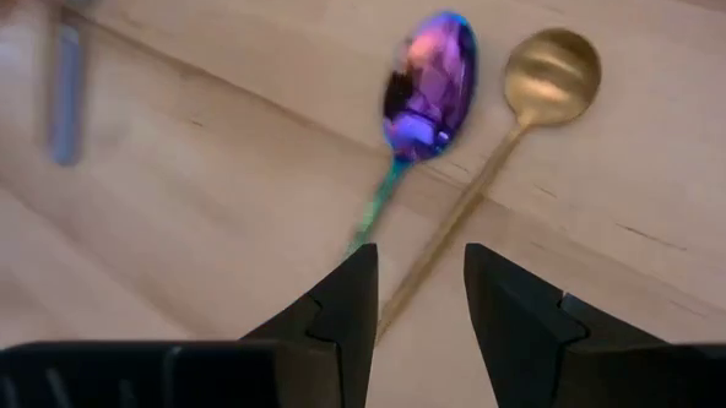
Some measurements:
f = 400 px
<question>A time-of-flight sensor at the camera times light round trips. Which gives the longer round trip: the purple spoon @ (429, 93) or the pale blue handle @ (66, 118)?
1) the purple spoon 2) the pale blue handle</question>
<answer>2) the pale blue handle</answer>
<question>Suppose the robot is aiming for the pale blue handle but is positioned above the gold spoon @ (554, 71) by mistake. To fix this, should it move right or left?
1) left 2) right</question>
<answer>1) left</answer>
<question>After rotating the frame by 180°, which direction from the pale blue handle, left or right, would you look to find the purple spoon @ (429, 93)?
1) right 2) left</question>
<answer>2) left</answer>
<question>Turning the image 90 degrees clockwise, in which half would the gold spoon @ (554, 71) land, bottom or top?
1) bottom 2) top</question>
<answer>1) bottom</answer>
<question>Suppose you list the objects from nearest to farthest relative to the camera. Is the pale blue handle listed later than the gold spoon @ (554, 71)?
1) yes 2) no</question>
<answer>1) yes</answer>
